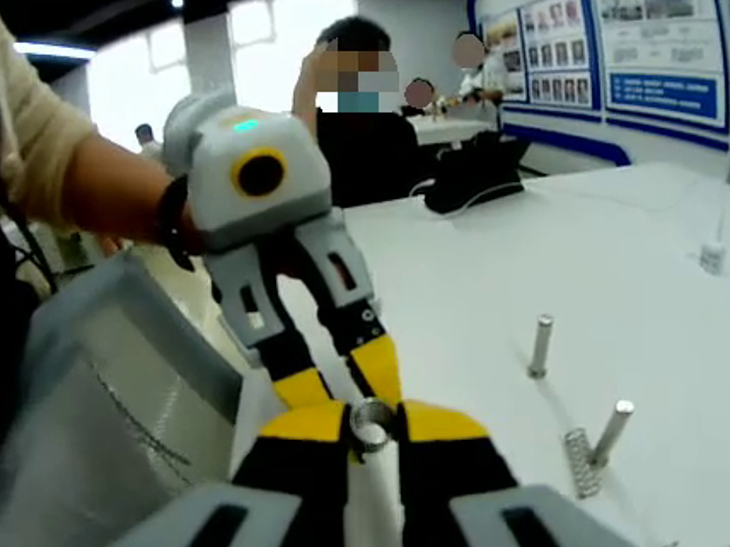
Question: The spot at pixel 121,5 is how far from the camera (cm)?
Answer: About 269.1 cm.

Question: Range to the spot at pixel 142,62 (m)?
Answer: About 3.563 m.

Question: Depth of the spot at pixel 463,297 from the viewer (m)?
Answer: About 0.396 m.

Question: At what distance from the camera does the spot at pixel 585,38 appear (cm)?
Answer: About 201.7 cm.

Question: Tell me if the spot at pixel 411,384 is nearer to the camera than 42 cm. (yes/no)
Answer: Yes.

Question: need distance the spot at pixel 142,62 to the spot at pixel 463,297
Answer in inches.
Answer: About 208.9 in.

